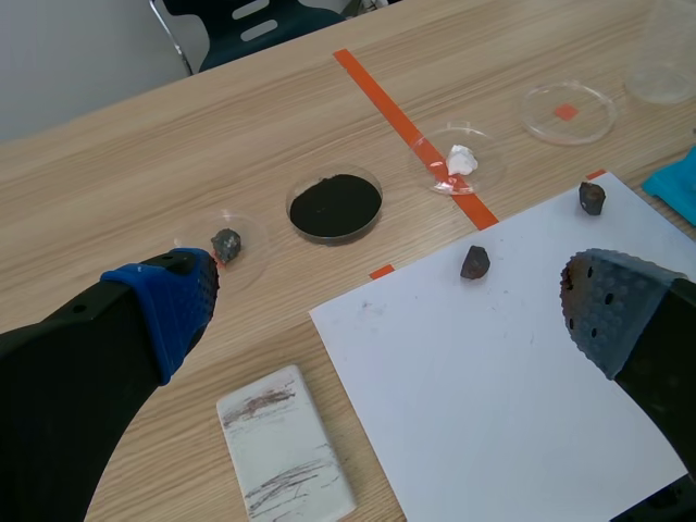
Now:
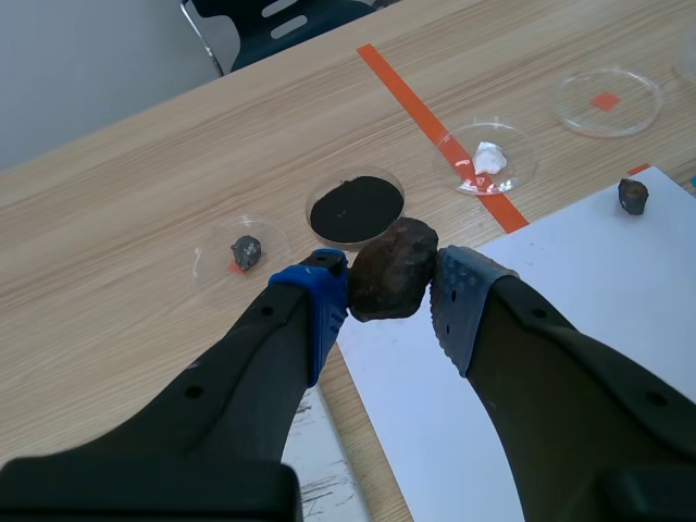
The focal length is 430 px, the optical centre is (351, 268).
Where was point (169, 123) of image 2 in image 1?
[142, 117]
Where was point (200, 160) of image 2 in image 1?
[176, 155]
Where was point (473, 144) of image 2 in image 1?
[446, 146]
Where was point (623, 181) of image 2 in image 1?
[583, 184]
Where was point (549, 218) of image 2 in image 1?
[517, 216]
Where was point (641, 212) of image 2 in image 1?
[598, 213]
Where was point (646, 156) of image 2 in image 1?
[602, 162]
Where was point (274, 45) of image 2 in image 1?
[245, 47]
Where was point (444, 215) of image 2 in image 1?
[419, 213]
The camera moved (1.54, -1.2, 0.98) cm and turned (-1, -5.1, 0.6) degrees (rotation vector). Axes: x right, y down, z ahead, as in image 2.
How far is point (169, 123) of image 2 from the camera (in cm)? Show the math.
Match in image 1: (142, 117)
Lens distortion: small
Without the rotation = (142, 117) rotated by (1, 5.1, -0.6) degrees = (185, 116)
Parallax in x = 185 − 169 = 16 px
Pixels from centre = 185 − 351 = -166 px
Depth = (focal length × move right − pixels from centre × move ahead) / parallax = (430 × 1.54 − (-166) × 0.98) / 16 = (662.2 − (-162.68)) / 16 = 824.88 / 16 = 51.6 cm
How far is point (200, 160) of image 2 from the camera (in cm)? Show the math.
Match in image 1: (176, 155)
Lens distortion: small
Without the rotation = (176, 155) rotated by (1, 5.1, -0.6) degrees = (217, 152)
Parallax in x = 217 − 200 = 17 px
Pixels from centre = 217 − 351 = -134 px
Depth = (focal length × move right − pixels from centre × move ahead) / parallax = (430 × 1.54 − (-134) × 0.98) / 17 = (662.2 − (-131.32)) / 17 = 793.52 / 17 = 46.7 cm
